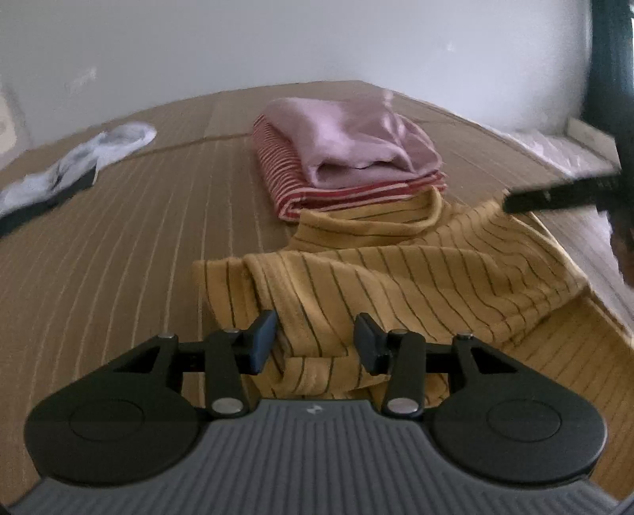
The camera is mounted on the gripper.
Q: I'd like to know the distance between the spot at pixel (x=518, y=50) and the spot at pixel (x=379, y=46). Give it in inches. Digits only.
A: 45
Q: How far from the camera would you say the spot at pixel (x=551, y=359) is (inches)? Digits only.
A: 6
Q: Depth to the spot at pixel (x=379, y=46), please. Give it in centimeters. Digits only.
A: 129
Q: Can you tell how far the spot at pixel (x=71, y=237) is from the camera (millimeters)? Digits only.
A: 311
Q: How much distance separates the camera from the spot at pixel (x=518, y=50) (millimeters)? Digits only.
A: 1355
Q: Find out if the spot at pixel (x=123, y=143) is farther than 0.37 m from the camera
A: Yep
